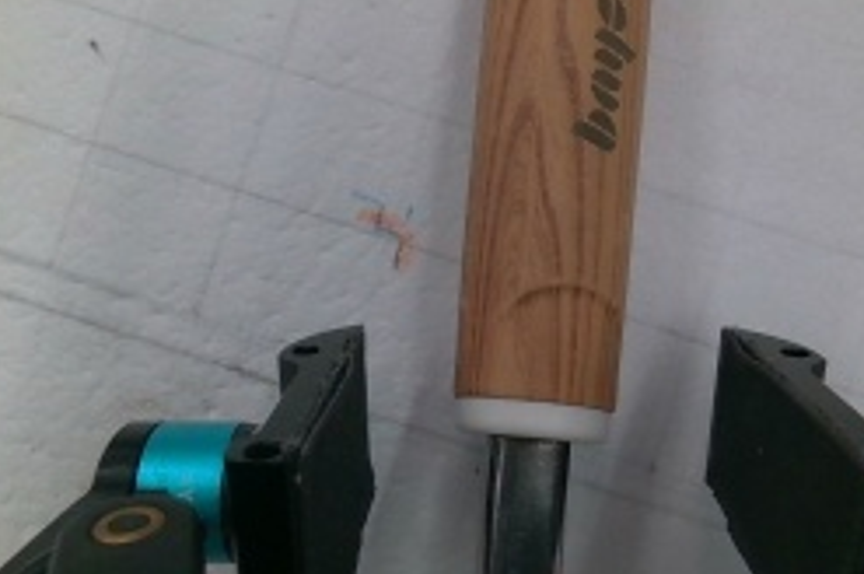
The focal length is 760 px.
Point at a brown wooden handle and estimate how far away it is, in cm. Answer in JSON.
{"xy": [554, 173], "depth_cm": 8.9}
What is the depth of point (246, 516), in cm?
6.9
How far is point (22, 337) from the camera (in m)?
0.11
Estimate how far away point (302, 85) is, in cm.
11.4
